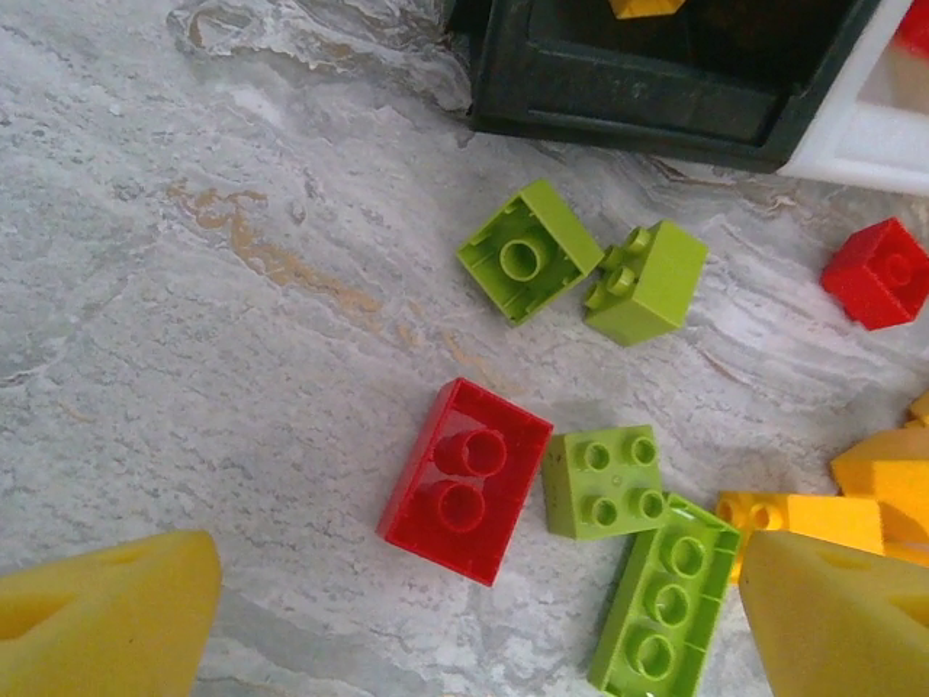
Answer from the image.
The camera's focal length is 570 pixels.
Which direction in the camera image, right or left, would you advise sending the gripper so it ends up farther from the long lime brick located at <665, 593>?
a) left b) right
a) left
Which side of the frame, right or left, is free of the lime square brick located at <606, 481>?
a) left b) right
a) left
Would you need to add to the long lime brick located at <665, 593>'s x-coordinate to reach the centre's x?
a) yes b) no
b) no
